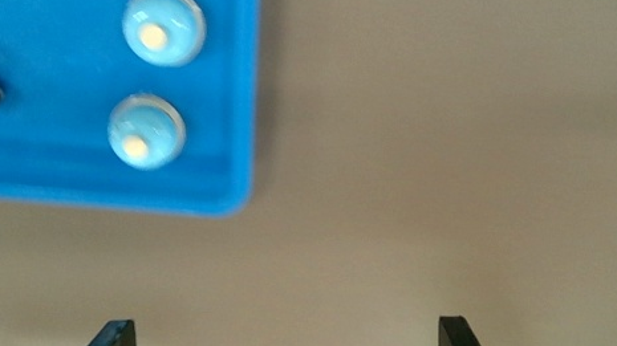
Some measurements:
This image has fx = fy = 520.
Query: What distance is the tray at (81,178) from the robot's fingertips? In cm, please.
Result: 39.5 cm.
